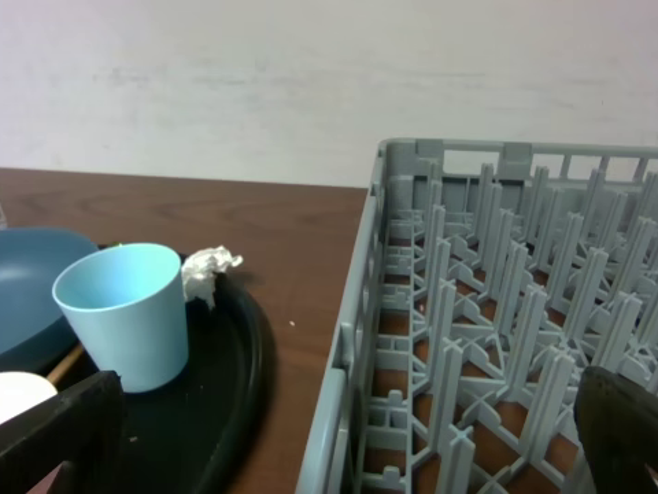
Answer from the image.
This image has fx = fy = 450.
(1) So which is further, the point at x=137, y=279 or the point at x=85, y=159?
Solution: The point at x=85, y=159
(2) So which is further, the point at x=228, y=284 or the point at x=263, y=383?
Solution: The point at x=228, y=284
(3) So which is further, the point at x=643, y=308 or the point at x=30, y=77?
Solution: The point at x=30, y=77
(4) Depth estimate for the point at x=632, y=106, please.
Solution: 20 inches
